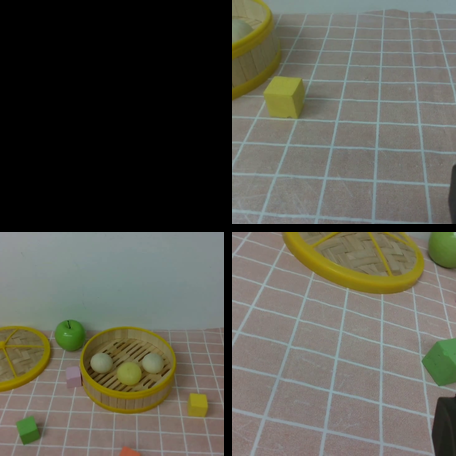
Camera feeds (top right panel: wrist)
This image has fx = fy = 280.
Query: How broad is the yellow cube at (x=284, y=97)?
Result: 1.9 in
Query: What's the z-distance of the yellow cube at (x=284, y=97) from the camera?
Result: 12.5 in
